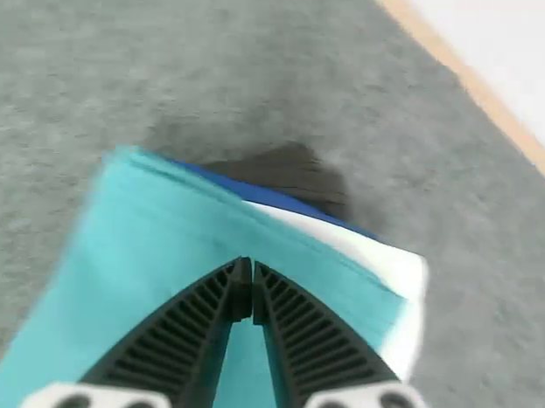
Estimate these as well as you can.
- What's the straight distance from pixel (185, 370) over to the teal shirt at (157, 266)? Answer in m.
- ~0.096 m
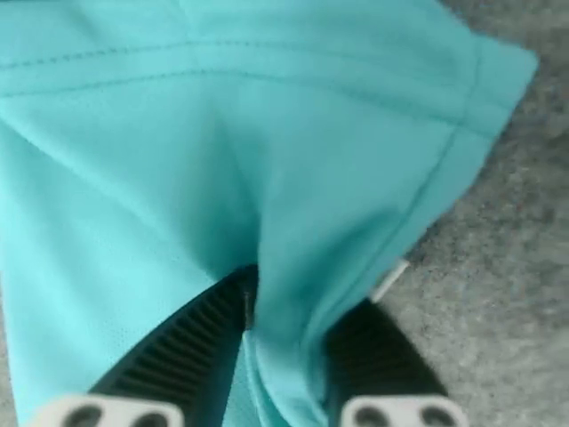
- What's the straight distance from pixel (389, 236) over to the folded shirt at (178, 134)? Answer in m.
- ~0.071 m
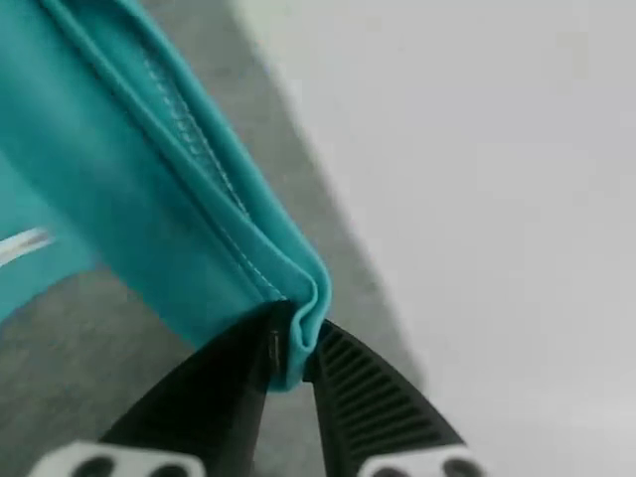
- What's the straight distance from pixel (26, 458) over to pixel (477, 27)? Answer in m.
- ~0.353 m
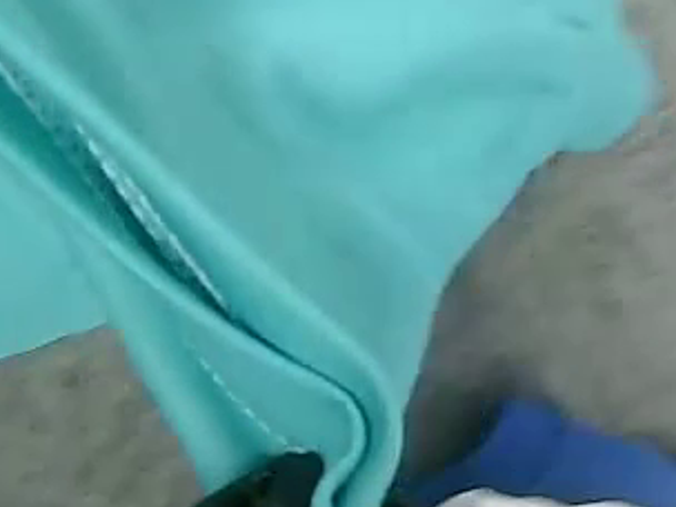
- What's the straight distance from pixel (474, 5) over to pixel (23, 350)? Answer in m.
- ~0.126 m
